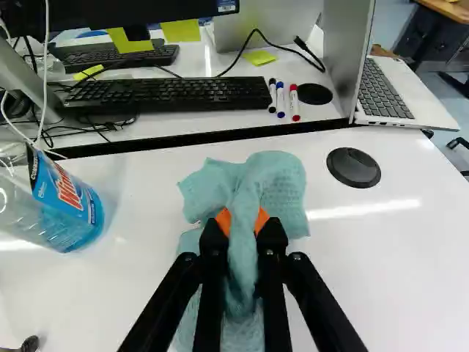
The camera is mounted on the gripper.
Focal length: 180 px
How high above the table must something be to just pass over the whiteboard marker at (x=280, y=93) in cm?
It reaches 2.0 centimetres.
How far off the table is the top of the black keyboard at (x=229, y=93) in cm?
It reaches 3.8 centimetres.
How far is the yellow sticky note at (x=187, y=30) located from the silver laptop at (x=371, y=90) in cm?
Around 43.4 centimetres, point to point.
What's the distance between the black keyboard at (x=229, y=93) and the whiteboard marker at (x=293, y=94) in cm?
Around 14.5 centimetres.
